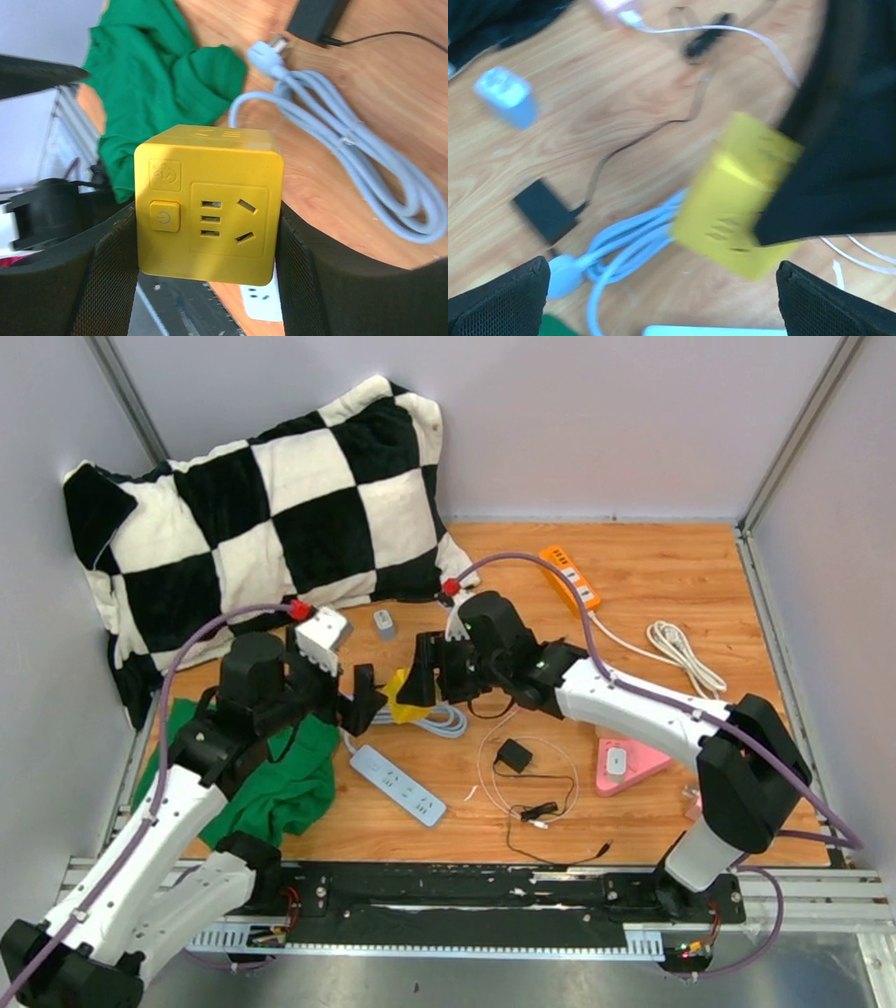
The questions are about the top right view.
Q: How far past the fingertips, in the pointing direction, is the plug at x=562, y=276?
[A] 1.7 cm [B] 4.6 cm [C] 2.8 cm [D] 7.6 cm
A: [D] 7.6 cm
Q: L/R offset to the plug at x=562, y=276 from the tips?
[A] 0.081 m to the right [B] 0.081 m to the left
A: [B] 0.081 m to the left
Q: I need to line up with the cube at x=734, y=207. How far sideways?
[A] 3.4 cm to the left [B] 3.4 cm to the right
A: [B] 3.4 cm to the right
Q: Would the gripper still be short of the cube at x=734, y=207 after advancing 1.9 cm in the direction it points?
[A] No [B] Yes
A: [B] Yes
